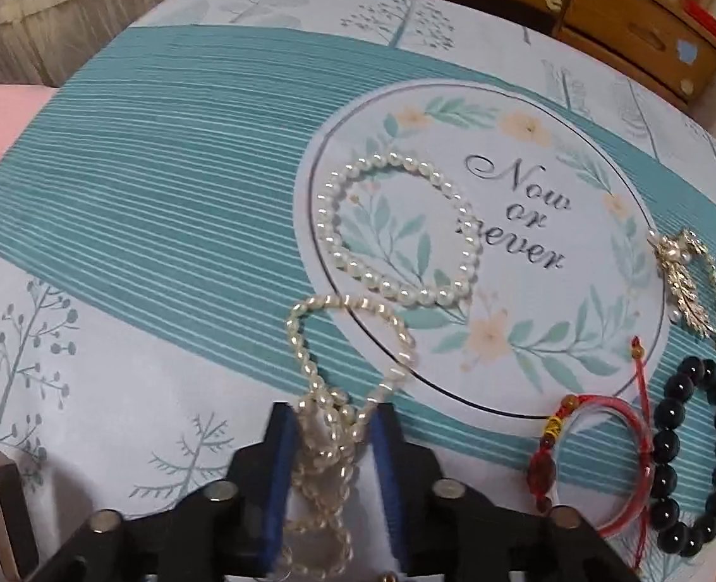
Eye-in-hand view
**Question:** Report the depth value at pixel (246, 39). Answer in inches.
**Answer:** 8.9 inches

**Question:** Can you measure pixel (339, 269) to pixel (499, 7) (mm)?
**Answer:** 792 millimeters

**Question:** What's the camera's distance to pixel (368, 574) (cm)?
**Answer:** 10.4 centimeters

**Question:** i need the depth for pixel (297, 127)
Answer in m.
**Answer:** 0.184 meters

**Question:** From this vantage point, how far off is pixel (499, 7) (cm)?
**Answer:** 59.8 centimeters

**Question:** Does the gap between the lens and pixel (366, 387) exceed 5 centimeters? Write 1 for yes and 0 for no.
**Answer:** 1

